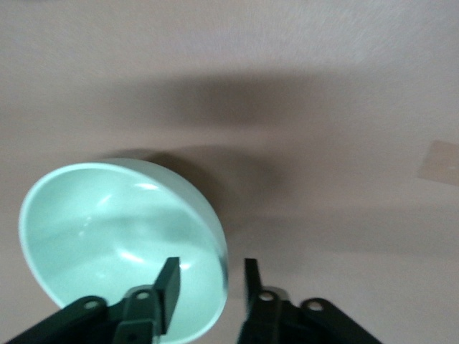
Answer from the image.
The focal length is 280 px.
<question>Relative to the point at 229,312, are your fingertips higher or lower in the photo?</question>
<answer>higher</answer>
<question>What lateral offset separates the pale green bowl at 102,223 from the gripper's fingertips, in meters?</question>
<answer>left 0.088 meters</answer>
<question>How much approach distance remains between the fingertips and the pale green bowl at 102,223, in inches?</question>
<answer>~2.1 inches</answer>
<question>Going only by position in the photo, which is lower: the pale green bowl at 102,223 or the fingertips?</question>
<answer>the fingertips</answer>
